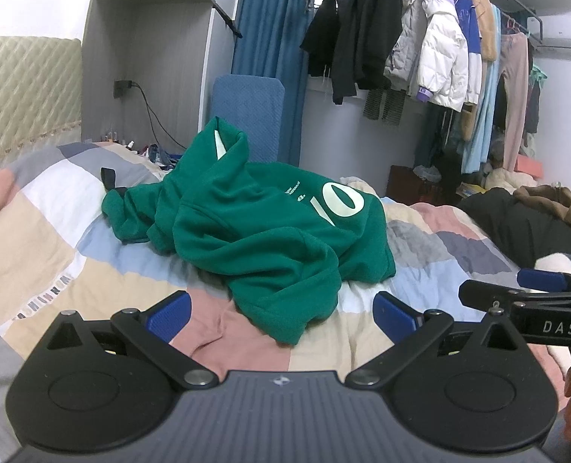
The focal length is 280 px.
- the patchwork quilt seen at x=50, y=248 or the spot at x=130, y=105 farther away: The spot at x=130, y=105.
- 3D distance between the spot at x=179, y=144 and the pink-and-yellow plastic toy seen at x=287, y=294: Not in this picture.
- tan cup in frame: False.
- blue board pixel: x=248, y=116
